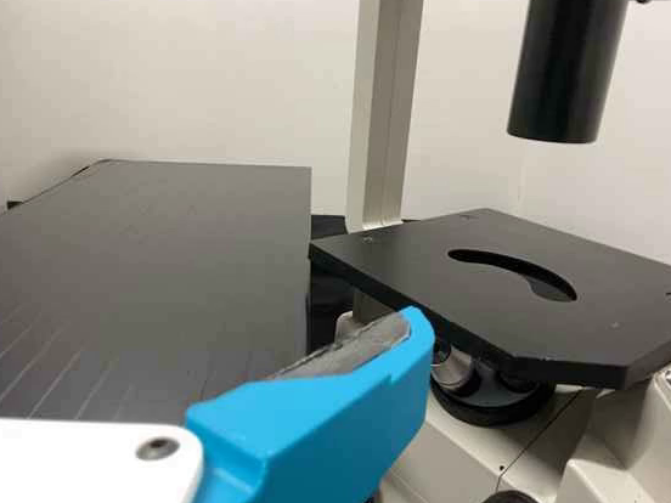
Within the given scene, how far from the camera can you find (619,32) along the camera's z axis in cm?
25.1

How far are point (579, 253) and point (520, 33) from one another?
78.9cm

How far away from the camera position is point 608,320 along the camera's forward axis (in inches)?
9.69

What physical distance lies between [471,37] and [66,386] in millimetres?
945

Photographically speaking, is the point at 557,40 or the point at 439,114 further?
the point at 439,114

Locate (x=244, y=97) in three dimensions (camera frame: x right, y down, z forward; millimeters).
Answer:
(-172, -292, 1051)

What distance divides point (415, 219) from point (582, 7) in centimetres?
88.5

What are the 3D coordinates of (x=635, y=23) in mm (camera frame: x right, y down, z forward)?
(446, -339, 807)

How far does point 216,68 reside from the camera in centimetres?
103.4

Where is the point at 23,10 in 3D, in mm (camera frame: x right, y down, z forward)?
(-558, -433, 1003)

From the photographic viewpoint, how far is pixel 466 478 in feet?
0.93

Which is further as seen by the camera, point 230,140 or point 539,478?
point 230,140

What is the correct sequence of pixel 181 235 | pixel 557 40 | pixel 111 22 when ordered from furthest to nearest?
1. pixel 111 22
2. pixel 181 235
3. pixel 557 40

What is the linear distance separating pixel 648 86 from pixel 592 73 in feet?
2.19

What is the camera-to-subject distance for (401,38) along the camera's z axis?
36.9 centimetres

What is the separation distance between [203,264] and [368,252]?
0.13 metres

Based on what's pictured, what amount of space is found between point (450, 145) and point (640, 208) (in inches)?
14.36

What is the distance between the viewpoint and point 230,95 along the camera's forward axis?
1.05 metres

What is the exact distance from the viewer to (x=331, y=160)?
1.09 m

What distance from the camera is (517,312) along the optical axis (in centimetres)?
25.1

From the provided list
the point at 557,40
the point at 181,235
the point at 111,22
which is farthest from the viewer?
the point at 111,22

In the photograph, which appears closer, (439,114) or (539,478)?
(539,478)

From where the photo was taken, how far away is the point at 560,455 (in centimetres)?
27.8
